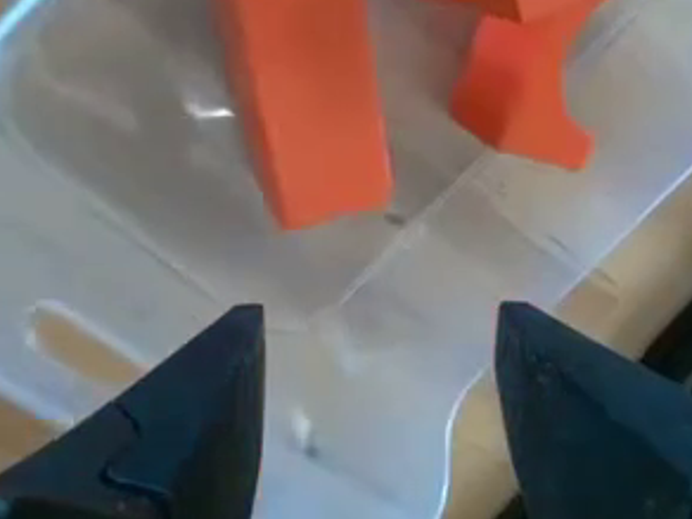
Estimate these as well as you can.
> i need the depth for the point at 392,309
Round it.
roughly 25 cm
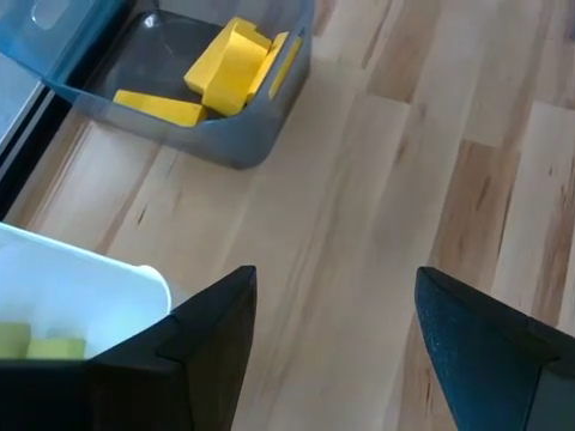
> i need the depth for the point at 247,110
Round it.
roughly 23 cm
